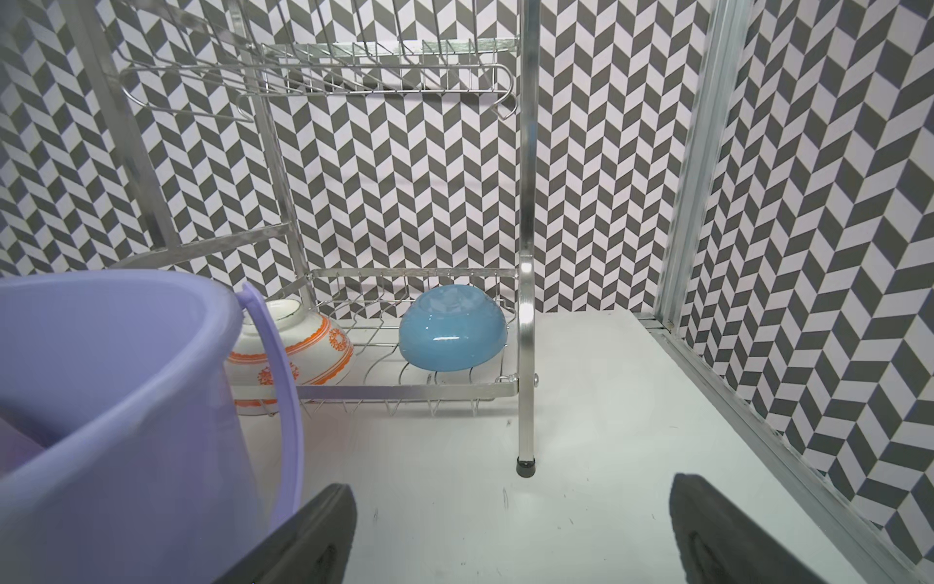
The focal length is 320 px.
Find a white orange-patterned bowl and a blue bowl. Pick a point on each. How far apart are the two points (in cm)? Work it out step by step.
White orange-patterned bowl: at (297, 349), depth ≈ 26.5 cm
Blue bowl: at (453, 329), depth ≈ 30.1 cm
Gap across the image ≈ 12.4 cm
Depth gap = 30.1 - 26.5 = 3.6 cm
Straight-line distance = √(gap across the image² + depth gap²) = √(12.4² + 3.6²) = 12.9 cm
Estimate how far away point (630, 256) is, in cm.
52.6
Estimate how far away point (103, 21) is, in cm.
38.8
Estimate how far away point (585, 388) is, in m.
0.363
